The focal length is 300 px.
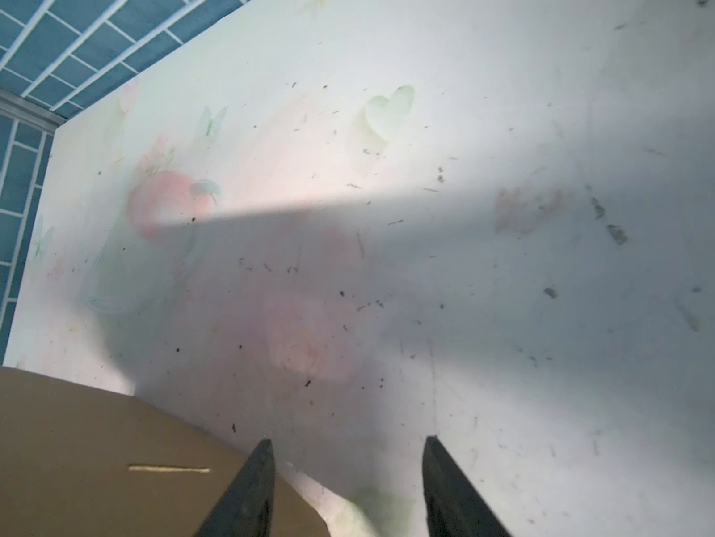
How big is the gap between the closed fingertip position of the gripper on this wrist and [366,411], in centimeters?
7.9

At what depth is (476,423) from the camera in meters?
0.141

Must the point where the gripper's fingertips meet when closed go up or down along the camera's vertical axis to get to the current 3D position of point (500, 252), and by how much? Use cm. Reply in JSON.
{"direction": "up", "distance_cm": 6.1}

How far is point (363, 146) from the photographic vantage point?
20.3 cm

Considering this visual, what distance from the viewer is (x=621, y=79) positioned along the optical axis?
0.466 feet

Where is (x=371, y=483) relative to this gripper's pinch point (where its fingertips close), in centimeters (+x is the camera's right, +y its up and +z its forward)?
(1.2, -5.3, 6.6)

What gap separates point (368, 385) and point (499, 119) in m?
0.150

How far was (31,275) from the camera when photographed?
501 millimetres

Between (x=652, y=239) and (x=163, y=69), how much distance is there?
49.2 cm

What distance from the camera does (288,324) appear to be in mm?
206

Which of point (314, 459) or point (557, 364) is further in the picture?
point (314, 459)

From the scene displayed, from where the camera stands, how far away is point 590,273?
0.133 metres

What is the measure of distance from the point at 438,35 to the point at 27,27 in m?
0.570

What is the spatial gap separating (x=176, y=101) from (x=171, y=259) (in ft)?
0.594

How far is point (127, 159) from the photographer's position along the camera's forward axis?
385mm

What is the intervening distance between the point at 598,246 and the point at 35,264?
2.492ft

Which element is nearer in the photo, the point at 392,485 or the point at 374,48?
the point at 392,485

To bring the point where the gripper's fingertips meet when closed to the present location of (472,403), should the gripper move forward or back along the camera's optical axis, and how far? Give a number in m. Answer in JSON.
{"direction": "forward", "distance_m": 0.052}

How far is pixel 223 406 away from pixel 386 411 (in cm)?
13.5

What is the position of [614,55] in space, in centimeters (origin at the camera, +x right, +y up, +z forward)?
(11.4, 8.9, 14.5)

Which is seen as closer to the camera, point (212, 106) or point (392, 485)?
point (392, 485)

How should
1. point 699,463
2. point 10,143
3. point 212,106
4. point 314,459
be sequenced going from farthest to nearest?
point 10,143 > point 212,106 > point 314,459 > point 699,463

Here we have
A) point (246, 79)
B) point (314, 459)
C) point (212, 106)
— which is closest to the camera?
point (314, 459)

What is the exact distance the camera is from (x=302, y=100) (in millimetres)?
241

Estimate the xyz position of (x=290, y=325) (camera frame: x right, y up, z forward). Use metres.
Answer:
(-0.047, -0.038, 0.204)

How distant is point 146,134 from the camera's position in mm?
369

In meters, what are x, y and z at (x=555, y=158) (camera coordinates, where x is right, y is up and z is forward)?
(0.092, 0.048, 0.148)
